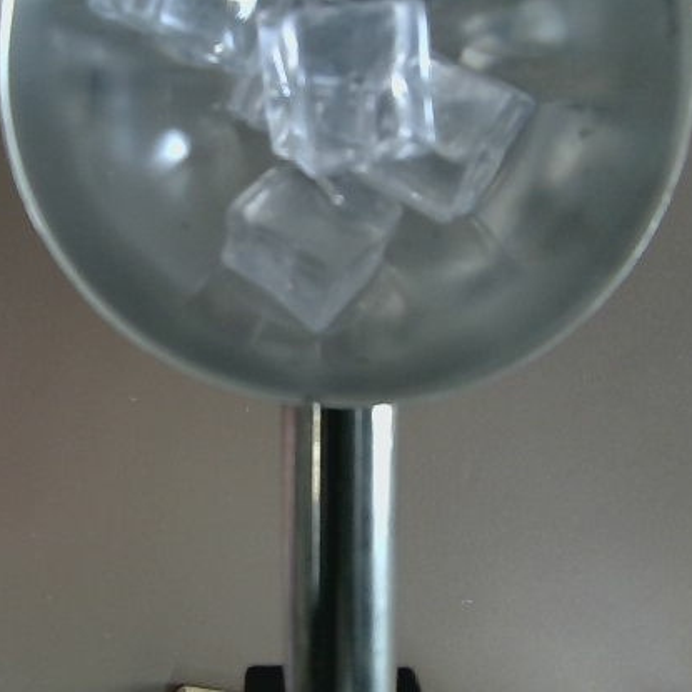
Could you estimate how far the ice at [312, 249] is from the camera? About 9.8 cm.
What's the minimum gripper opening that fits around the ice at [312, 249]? About 1.9 cm.
